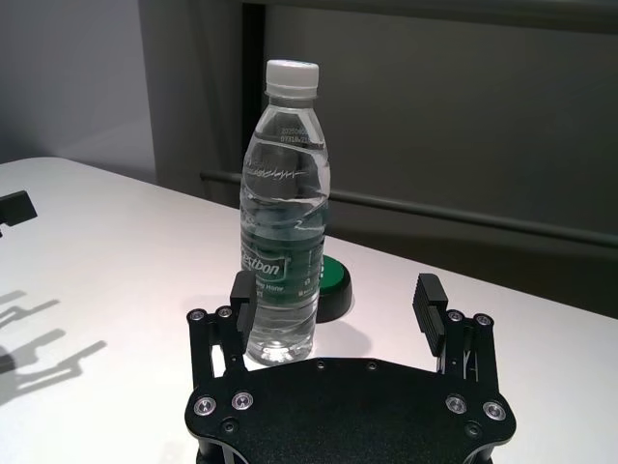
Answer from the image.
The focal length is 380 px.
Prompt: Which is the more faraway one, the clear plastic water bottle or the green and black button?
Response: The green and black button.

